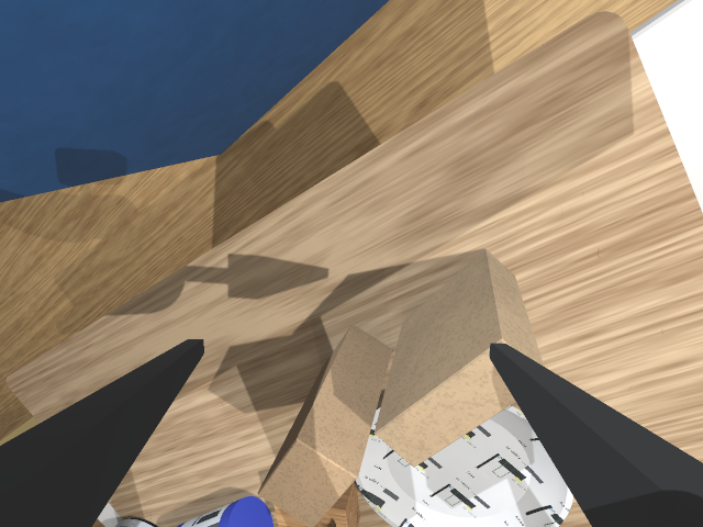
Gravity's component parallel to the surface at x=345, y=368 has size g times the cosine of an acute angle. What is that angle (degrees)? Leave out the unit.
0

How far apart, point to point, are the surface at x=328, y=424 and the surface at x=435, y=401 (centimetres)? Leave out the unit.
7.0

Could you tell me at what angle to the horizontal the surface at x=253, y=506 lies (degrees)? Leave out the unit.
90

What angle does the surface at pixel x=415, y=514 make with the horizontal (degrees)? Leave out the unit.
27

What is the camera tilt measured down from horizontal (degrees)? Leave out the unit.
65

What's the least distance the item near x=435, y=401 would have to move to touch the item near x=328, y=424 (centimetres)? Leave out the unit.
2.3

